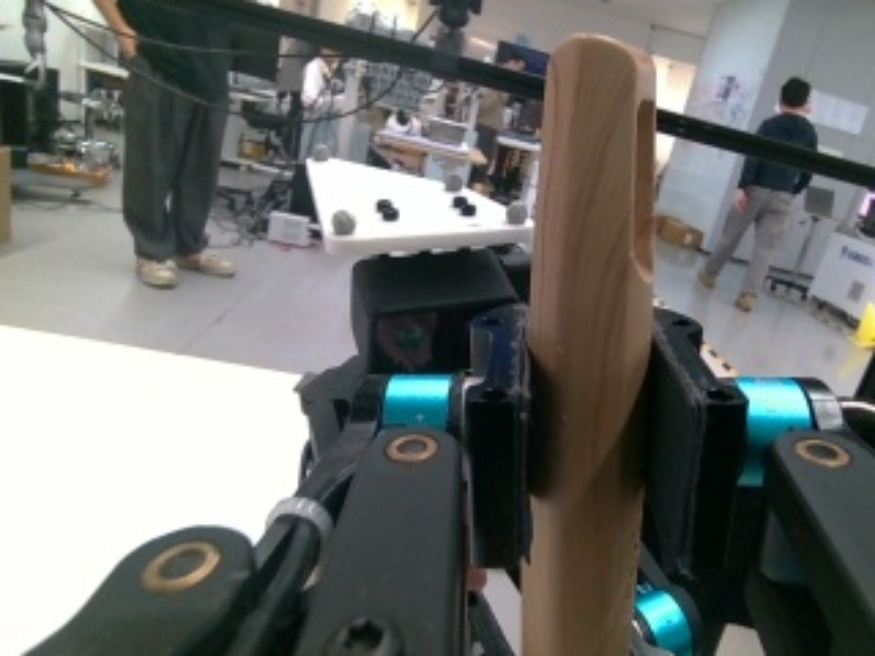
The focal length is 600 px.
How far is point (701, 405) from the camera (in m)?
0.074
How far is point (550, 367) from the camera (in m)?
0.086
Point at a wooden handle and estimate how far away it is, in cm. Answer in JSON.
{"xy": [589, 334], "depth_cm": 8.4}
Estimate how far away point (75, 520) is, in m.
0.360
